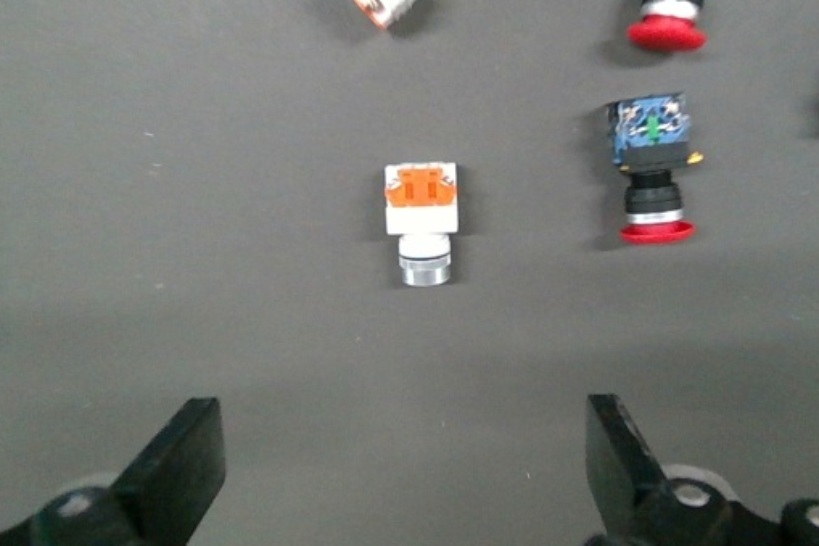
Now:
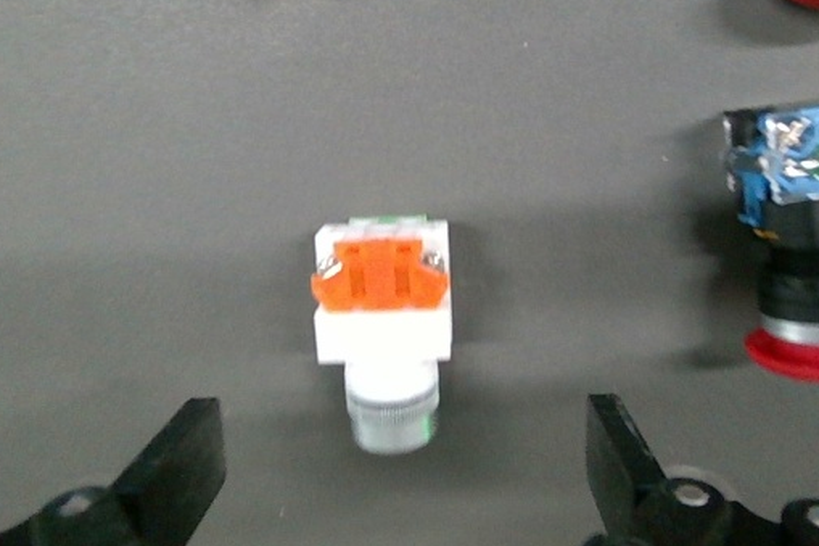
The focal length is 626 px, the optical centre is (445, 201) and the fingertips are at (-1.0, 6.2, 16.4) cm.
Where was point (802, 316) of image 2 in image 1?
[645, 210]
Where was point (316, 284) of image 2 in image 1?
[387, 192]
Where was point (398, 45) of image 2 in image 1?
[428, 68]
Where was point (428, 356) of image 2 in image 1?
[445, 231]
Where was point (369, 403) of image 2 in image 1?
[412, 258]
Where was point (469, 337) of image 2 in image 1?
[468, 231]
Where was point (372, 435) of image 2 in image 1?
[413, 278]
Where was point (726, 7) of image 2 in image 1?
[604, 47]
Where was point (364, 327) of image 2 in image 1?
[412, 215]
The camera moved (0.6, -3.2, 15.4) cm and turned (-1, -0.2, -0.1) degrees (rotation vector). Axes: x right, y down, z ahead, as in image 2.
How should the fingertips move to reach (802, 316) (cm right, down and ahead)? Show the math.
In image 1: (645, 210)
Lens distortion: small
With the camera's turn undone = (645, 210) rotated by (1, 0.2, 0.1) degrees = (647, 199)
Parallax in x = 647 - 802 = -155 px
Pixels from centre = 647 - 445 = 202 px
Depth = (focal length × move right - pixels from centre × move ahead) / parallax = (626 × 0.6 - 202 × 15.4) / (-155) = (375.6 - 3110.8) / (-155) = -2735.2 / (-155) = 17.6 cm
Right of the camera = (x - centre x) × depth / focal length = (802 - 445) × 17.6 / 626 = 10.0 cm
Down from the camera = (y - centre y) × depth / focal length = (316 - 201) × 17.6 / 626 = 3.2 cm
From the fingertips = (right, down, depth) - fingertips = (10.0, 3.2, 17.6) - (-1.0, 6.2, 16.4) = (11.0, -3.0, 1.2) cm
Between the fingers? no
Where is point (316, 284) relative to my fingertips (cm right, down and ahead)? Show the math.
In image 1: (387, 192)
Lens distortion: small
With the camera's turn undone = (387, 192) rotated by (1, 0.2, 0.1) degrees = (389, 181)
Parallax in y = 181 - 284 = -103 px
Pixels from centre = 181 - 201 = -20 px
Depth = (focal length × move down - pixels from centre × move ahead) / parallax = (626 × (-3.2) - (-20) × 15.4) / (-103) = (-2003.2 - (-308)) / (-103) = -1695.2 / (-103) = 16.5 cm
Right of the camera = (x - centre x) × depth / focal length = (316 - 445) × 16.5 / 626 = -3.4 cm
Down from the camera = (y - centre y) × depth / focal length = (284 - 201) × 16.5 / 626 = 2.2 cm
From the fingertips = (right, down, depth) - fingertips = (-3.4, 2.2, 16.5) - (-1.0, 6.2, 16.4) = (-2.4, -4.0, 0.1) cm
Between the fingers? no
